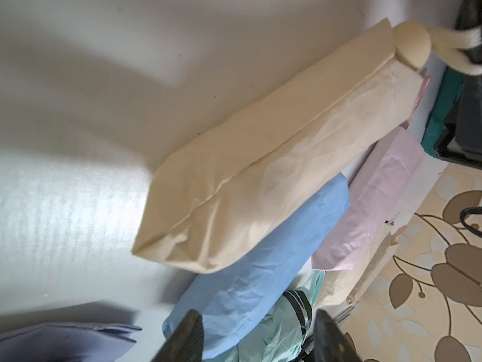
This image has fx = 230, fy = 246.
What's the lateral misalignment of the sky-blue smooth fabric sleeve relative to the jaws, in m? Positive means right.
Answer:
-0.014
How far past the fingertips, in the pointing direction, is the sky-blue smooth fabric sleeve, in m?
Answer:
0.040
